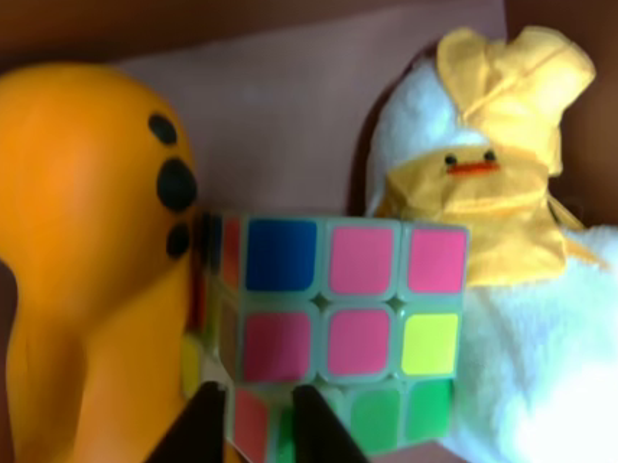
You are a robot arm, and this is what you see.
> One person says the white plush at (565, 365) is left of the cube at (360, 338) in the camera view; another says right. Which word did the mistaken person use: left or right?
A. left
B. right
A
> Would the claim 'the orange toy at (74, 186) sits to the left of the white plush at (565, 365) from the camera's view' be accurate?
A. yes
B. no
A
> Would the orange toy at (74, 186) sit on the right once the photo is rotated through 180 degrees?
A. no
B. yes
B
